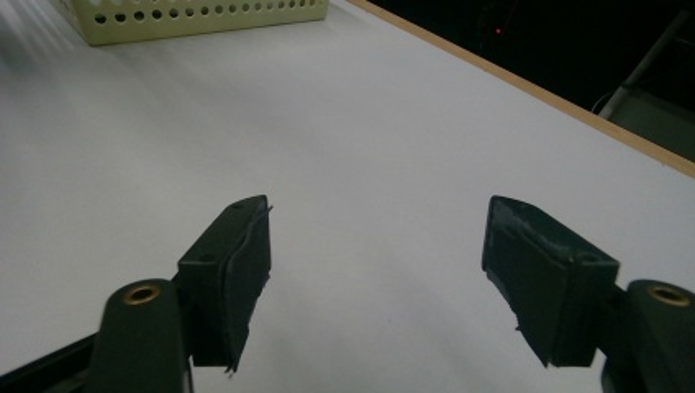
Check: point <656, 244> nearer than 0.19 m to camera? No
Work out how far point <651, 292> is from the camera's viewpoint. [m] 0.063 m
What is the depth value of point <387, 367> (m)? 0.152 m
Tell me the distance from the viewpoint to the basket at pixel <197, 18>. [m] 0.345 m
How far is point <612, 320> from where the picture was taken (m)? 0.065 m
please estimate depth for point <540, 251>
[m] 0.076 m
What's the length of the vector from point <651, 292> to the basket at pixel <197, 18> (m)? 0.394 m
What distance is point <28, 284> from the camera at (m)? 0.150 m
